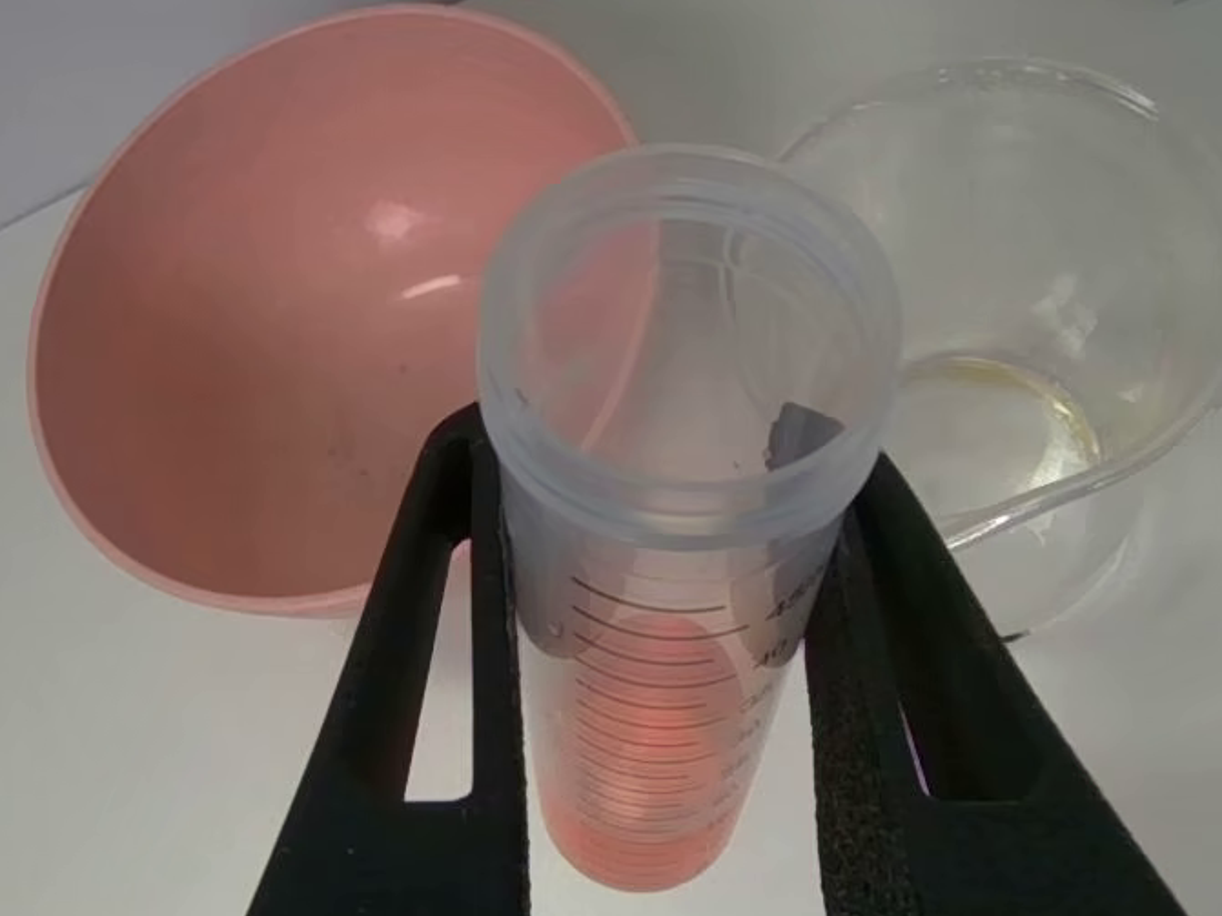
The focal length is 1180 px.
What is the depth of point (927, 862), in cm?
7.3
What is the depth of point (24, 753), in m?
0.328
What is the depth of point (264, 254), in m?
0.320
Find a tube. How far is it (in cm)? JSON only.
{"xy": [651, 745], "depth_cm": 12.5}
